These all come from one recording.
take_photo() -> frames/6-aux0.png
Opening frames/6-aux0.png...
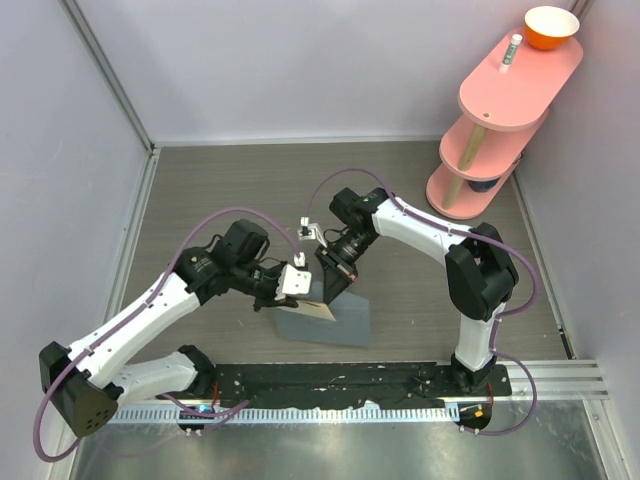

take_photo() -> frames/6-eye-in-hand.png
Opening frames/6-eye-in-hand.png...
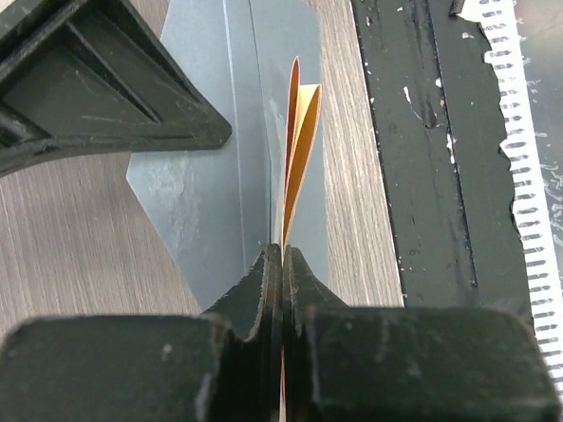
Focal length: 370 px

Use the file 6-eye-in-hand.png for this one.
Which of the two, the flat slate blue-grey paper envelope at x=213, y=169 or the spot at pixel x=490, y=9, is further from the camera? The spot at pixel x=490, y=9
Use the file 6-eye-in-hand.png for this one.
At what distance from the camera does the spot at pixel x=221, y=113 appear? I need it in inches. Approx. 7.2 in
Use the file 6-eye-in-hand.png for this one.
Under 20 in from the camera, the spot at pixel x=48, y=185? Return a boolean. True
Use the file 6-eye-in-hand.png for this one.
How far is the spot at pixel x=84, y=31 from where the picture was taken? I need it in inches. Approx. 5.5 in
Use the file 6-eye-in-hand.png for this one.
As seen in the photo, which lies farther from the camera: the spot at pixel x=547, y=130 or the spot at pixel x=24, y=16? The spot at pixel x=547, y=130
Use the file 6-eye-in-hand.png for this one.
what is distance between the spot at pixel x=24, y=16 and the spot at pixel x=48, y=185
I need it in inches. Approx. 10.0 in
